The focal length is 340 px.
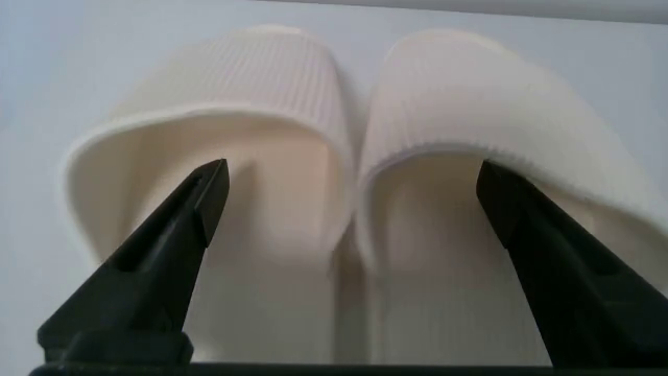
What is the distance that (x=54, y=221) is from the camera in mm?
172

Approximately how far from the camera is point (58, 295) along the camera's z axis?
0.149 m

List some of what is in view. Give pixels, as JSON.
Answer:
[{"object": "white slippers", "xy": [313, 115]}]
